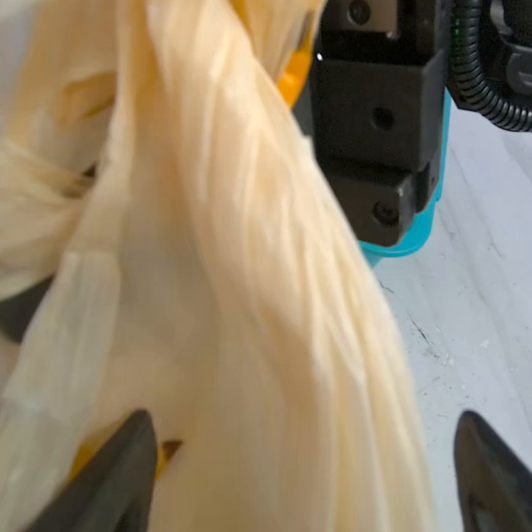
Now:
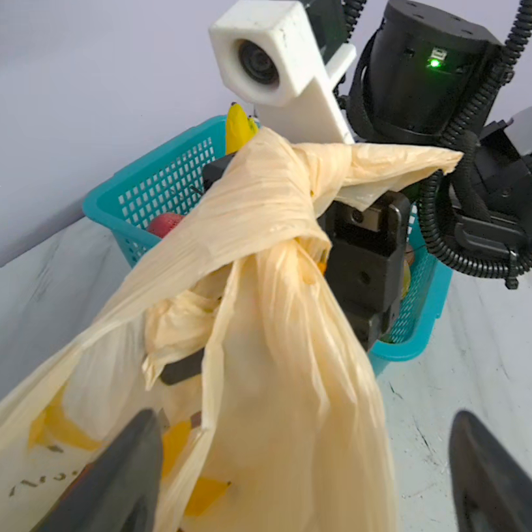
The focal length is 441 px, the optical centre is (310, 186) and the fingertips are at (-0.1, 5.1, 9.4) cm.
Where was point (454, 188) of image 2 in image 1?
[501, 3]
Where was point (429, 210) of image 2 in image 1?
[470, 29]
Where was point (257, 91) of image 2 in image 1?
out of view
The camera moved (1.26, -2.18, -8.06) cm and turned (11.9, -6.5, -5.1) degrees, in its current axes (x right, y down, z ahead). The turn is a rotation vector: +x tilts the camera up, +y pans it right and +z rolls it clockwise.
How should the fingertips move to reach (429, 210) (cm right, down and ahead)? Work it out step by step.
In image 1: (470, 29)
Lens distortion: small
With the camera's turn undone = (470, 29) rotated by (-11.9, 6.5, 5.1) degrees = (530, 138)
Disparity in x = 530 - 429 = 101 px
Pixels from centre = 530 - 310 = 220 px
Depth = (focal length * move right - pixels from centre * move ahead) / disparity = (441 * 1.26 - 220 * (-8.06)) / 101 = (555.66 - (-1773.2)) / 101 = 2328.86 / 101 = 23.1 cm
Right of the camera: about 6.3 cm
Down from the camera: about 1.1 cm
From the fingertips = (right, down, depth) - fingertips = (6.3, 1.1, 23.1) - (-0.1, 5.1, 9.4) = (6.4, -4.0, 13.7) cm
Between the fingers? no
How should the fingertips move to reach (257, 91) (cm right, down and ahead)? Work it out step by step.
In image 1: out of view, so can't triangulate
Estimated depth: about 16.9 cm
Right of the camera: about -2.0 cm
Down from the camera: about -3.4 cm
From the fingertips = (right, down, depth) - fingertips = (-2.0, -3.4, 16.9) - (-0.1, 5.1, 9.4) = (-1.9, -8.5, 7.5) cm
Between the fingers? no
